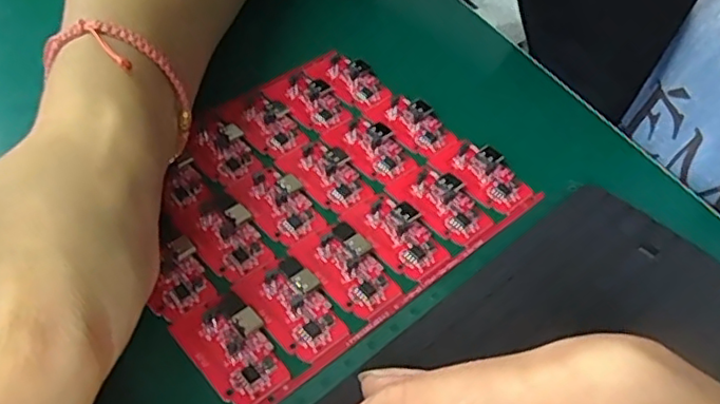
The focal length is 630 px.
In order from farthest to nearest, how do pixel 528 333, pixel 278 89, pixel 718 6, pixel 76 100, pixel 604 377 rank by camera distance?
pixel 278 89 > pixel 718 6 > pixel 528 333 > pixel 76 100 > pixel 604 377

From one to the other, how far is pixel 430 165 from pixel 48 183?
141 mm

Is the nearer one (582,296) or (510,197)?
(582,296)

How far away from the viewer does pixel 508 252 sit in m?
0.209

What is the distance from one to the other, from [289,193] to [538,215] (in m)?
0.087

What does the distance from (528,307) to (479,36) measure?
7.14 inches

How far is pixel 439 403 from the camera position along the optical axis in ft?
0.413

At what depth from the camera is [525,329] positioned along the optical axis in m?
0.183

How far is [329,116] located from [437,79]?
0.100 metres

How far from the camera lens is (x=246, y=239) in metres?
0.209

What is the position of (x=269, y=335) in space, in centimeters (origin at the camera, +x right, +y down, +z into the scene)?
(-2.7, 4.0, 18.6)

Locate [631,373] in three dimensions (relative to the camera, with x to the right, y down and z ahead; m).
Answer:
(0.047, 0.030, 0.111)

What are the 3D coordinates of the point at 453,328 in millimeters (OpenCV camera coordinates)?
(27, 37, 186)

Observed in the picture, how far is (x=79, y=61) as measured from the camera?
172mm

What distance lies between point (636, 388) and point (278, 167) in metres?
0.153

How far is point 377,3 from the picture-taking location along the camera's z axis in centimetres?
32.5

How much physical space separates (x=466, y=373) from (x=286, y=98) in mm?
162

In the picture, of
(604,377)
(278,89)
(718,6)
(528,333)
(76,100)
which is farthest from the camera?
(278,89)

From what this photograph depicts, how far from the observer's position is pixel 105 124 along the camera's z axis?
0.155 m

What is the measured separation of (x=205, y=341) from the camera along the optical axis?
0.183m

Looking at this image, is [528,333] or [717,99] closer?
[528,333]

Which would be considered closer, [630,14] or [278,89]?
[630,14]

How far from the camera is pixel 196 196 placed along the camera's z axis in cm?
22.2
